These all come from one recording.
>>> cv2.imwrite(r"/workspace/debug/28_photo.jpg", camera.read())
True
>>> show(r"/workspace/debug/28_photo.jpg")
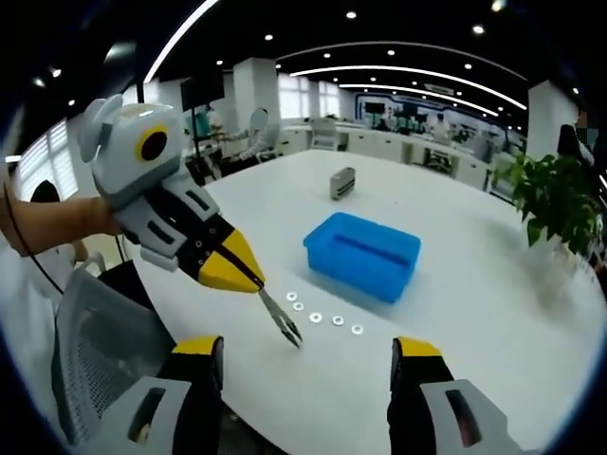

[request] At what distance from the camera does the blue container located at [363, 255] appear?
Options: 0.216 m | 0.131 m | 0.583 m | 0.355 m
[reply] 0.355 m
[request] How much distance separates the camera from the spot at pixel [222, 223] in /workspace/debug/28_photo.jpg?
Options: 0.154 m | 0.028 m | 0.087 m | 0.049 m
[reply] 0.154 m
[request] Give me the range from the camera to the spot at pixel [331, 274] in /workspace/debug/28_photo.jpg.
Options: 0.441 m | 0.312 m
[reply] 0.312 m
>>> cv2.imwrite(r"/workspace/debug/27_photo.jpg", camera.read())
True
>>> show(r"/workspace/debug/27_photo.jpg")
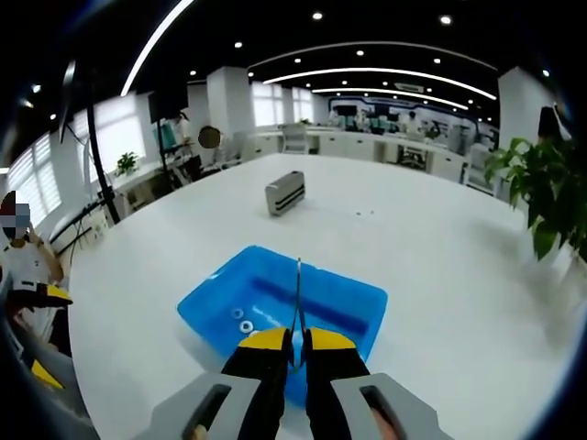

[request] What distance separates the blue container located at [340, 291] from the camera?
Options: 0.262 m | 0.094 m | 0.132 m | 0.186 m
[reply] 0.186 m
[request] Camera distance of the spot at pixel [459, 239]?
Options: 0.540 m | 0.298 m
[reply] 0.298 m
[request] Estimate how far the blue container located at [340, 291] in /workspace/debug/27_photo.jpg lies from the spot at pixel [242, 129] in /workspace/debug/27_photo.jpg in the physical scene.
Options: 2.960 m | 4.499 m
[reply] 4.499 m
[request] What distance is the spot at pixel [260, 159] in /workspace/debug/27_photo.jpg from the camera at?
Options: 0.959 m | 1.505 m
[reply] 0.959 m
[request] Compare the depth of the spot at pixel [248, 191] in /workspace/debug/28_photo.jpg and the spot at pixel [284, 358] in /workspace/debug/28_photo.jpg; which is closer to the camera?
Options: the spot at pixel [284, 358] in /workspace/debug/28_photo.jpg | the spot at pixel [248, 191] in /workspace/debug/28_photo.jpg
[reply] the spot at pixel [284, 358] in /workspace/debug/28_photo.jpg
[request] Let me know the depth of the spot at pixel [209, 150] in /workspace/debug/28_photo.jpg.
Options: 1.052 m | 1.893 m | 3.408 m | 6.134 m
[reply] 1.893 m
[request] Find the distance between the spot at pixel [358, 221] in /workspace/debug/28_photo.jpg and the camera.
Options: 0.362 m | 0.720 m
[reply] 0.362 m
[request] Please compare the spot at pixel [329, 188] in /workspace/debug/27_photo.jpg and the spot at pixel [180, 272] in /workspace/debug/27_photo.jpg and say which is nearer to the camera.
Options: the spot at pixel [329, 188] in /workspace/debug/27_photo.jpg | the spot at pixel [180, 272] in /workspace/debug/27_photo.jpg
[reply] the spot at pixel [180, 272] in /workspace/debug/27_photo.jpg
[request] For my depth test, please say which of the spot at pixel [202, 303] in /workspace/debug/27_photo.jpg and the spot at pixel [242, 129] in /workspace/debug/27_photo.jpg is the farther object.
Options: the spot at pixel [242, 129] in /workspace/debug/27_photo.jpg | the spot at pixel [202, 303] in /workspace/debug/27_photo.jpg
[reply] the spot at pixel [242, 129] in /workspace/debug/27_photo.jpg
